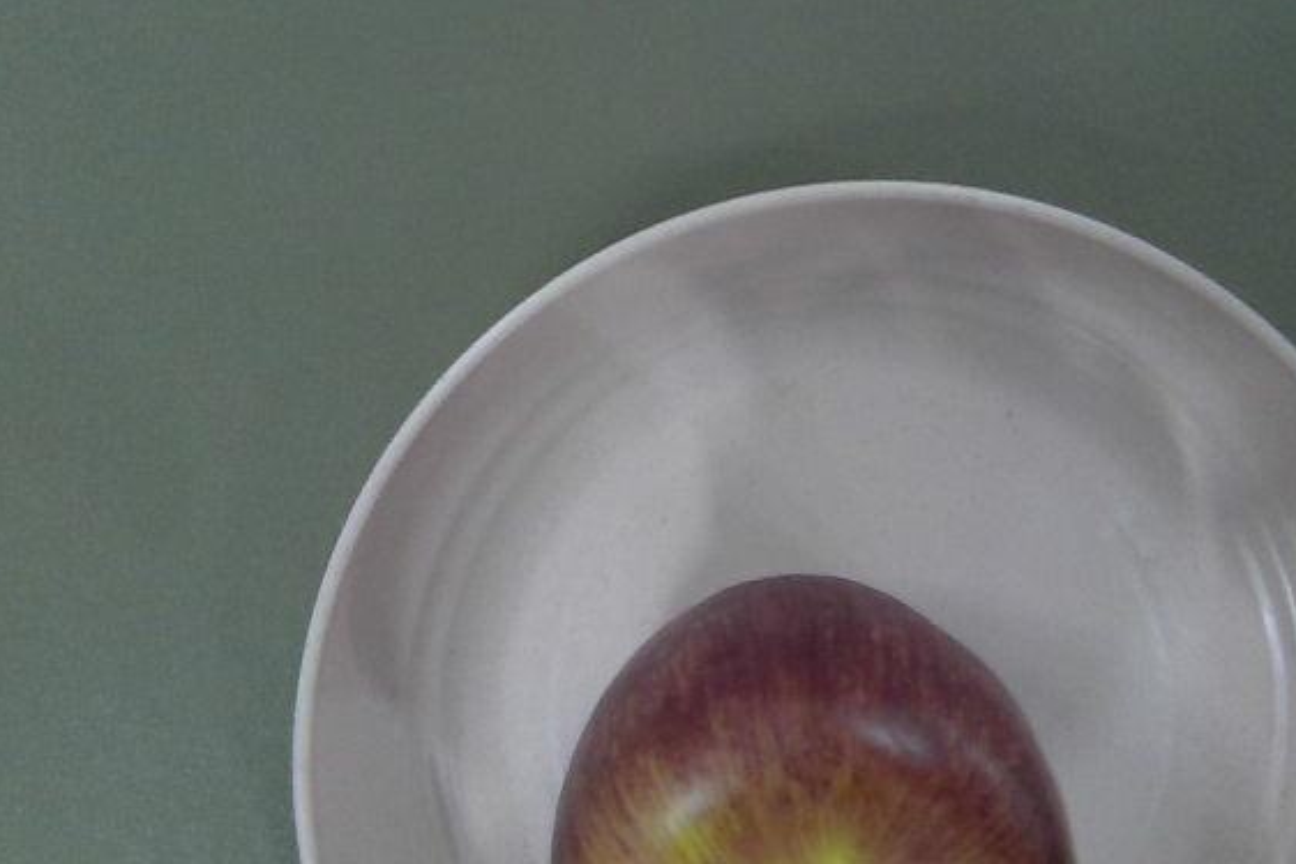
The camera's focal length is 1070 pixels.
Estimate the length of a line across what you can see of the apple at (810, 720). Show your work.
Physical size ≈ 6.3 cm
Edge pixels: (591, 720), (1022, 720)
Apparent size = 1022 − 591 = 431 px
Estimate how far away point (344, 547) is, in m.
0.18
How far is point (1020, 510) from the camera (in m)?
0.20
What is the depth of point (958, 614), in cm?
20.5
